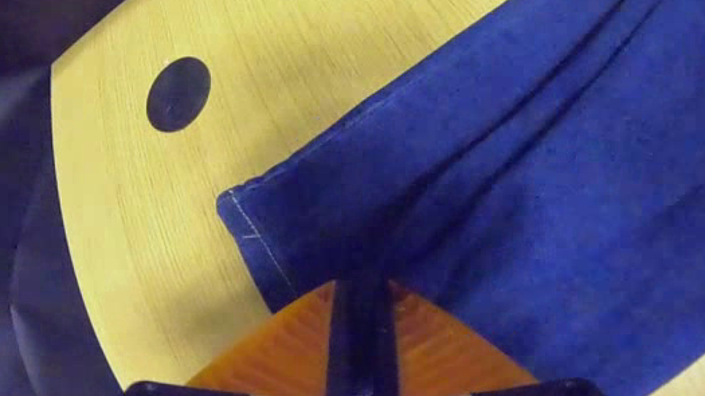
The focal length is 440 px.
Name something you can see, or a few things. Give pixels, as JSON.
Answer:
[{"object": "jeans", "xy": [658, 114]}]

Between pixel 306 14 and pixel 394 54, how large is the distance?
2.63 inches

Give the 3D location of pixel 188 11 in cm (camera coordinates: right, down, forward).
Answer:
(-12.3, -14.8, 26.9)

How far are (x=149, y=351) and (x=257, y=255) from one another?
112 mm

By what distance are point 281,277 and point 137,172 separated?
12.8cm

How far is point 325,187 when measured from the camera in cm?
20.4

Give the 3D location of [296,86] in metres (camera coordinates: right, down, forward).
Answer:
(-0.031, -0.068, 0.223)

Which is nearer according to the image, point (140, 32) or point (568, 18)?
point (568, 18)

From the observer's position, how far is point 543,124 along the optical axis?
0.581ft

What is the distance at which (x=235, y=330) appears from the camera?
21.5cm

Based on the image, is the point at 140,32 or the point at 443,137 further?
the point at 140,32

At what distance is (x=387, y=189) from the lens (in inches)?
7.78

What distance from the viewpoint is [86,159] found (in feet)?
0.908

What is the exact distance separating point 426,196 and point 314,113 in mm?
76

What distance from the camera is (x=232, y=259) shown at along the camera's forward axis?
220 mm

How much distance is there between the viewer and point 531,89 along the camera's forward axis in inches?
7.16

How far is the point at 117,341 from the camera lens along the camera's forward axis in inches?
9.60
